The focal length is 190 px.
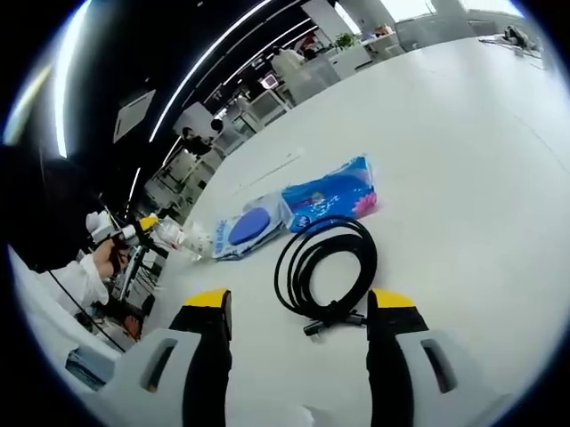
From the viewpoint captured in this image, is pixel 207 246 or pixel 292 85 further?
pixel 292 85

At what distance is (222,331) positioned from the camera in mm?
66

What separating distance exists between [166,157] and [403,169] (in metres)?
6.21

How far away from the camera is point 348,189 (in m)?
0.25

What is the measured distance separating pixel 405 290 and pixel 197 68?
488.5 cm

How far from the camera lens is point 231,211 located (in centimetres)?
50.4

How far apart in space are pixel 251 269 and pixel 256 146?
665 mm

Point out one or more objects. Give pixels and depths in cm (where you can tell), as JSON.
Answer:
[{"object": "tissue pack", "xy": [331, 200], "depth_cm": 25.7}, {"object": "wipes packet", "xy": [248, 229], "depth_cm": 34.7}, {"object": "bottle", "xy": [175, 233], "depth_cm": 39.6}, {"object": "coiled black cable", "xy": [325, 265]}]

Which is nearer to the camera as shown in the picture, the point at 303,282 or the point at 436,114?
the point at 303,282

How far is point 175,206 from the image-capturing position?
4556 mm

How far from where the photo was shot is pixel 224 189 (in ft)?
2.30

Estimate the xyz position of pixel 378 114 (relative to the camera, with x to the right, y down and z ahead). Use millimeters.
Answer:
(178, -202, 346)

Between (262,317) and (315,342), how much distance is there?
87 millimetres

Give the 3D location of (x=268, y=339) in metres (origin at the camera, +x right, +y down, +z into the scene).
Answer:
(-0.033, 0.158, 0.182)

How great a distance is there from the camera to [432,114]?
23.8cm

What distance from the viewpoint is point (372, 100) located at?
16.04 inches

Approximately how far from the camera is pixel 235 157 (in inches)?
39.96

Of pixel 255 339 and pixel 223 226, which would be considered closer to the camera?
pixel 255 339
